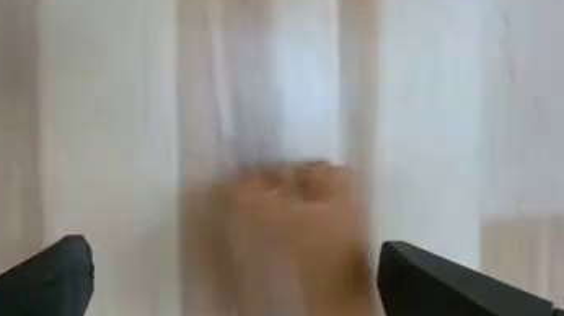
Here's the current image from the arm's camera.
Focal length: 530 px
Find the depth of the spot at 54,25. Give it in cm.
11.4
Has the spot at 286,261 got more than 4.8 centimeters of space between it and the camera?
Yes
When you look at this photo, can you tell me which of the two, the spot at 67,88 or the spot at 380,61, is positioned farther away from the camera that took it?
spot at 380,61
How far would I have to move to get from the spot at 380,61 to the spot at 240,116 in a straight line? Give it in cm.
4.1
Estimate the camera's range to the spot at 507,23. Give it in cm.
16.1
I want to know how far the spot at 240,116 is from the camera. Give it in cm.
13.2
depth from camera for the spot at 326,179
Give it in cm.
13.3
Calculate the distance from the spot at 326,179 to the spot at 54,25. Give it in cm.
7.4
